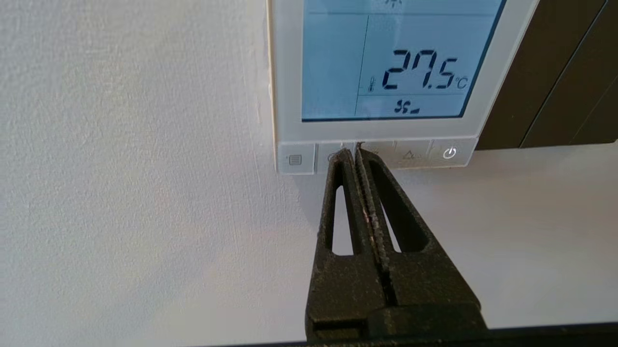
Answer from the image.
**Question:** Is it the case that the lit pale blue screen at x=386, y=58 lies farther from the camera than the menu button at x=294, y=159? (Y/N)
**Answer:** N

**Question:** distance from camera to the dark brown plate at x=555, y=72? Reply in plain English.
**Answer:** The dark brown plate at x=555, y=72 lies at roughly 12.6 centimeters from the camera.

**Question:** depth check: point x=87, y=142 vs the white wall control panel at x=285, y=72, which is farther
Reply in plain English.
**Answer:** Seen from the camera, of point x=87, y=142 and the white wall control panel at x=285, y=72 the further one is point x=87, y=142.

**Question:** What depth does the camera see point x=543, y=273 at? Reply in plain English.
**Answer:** The z-distance from the camera to point x=543, y=273 is 24.2 centimeters.

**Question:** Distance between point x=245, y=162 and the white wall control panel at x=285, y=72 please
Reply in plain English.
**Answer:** The real-world distance between point x=245, y=162 and the white wall control panel at x=285, y=72 is approximately 5.5 centimeters.

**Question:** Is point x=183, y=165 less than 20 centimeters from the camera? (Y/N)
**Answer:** Y

